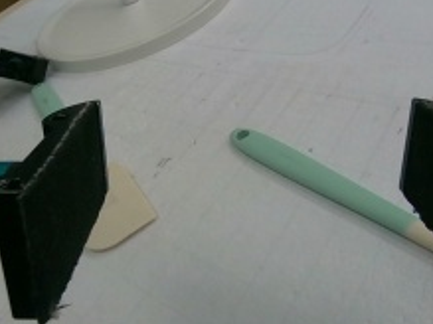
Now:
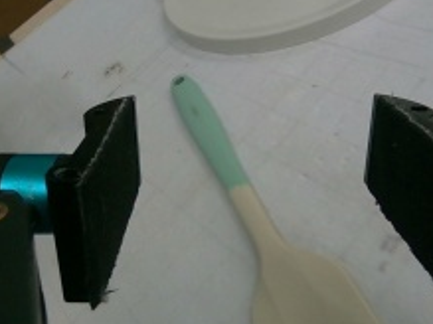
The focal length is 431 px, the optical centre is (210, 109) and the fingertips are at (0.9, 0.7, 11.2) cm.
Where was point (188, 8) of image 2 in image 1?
[57, 43]
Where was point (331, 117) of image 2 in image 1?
[143, 102]
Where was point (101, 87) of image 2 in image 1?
out of view
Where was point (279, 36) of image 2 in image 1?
[118, 56]
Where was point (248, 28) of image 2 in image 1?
[96, 52]
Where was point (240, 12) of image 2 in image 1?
[93, 43]
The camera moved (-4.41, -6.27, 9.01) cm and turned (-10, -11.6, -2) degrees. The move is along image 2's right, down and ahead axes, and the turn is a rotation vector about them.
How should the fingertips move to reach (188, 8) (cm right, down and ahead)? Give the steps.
Same point in image 1: (57, 43)
Lens distortion: small
Without the rotation = (57, 43) rotated by (10, 11.6, 2) degrees = (149, -36)
Shift in y = -36 - 8 = -44 px
Pixels from centre = -36 - 109 = -145 px
Depth = (focal length * move down - pixels from centre * move ahead) / shift = (431 * (-6.27) - (-145) * 9.01) / (-44) = (-2702.37 - (-1306.45)) / (-44) = -1395.92 / (-44) = 31.7 cm
Right of the camera = (x - centre x) * depth / focal length = (188 - 210) * 31.7 / 431 = -1.6 cm
Down from the camera = (y - centre y) * depth / focal length = (8 - 109) * 31.7 / 431 = -7.4 cm
Offset = (right, down, depth) - fingertips = (-1.6, -7.4, 31.7) - (0.9, 0.7, 11.2) = (-2.5, -8.1, 20.5) cm
If I closed now, would that point be between the fingertips? no
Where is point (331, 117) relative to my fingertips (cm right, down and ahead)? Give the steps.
Same point in image 1: (143, 102)
Lens distortion: small
Without the rotation = (143, 102) rotated by (10, 11.6, 2) degrees = (232, 25)
Shift in x = 232 - 331 = -99 px
Pixels from centre = 232 - 210 = 22 px
Depth = (focal length * move right - pixels from centre * move ahead) / shift = (431 * (-4.41) - 22 * 9.01) / (-99) = (-1900.71 - 198.22) / (-99) = -2098.93 / (-99) = 21.2 cm
Right of the camera = (x - centre x) * depth / focal length = (331 - 210) * 21.2 / 431 = 6.0 cm
Down from the camera = (y - centre y) * depth / focal length = (117 - 109) * 21.2 / 431 = 0.4 cm
Offset = (right, down, depth) - fingertips = (6.0, 0.4, 21.2) - (0.9, 0.7, 11.2) = (5.1, -0.3, 10.0) cm
If I closed now, would that point be between the fingertips? no
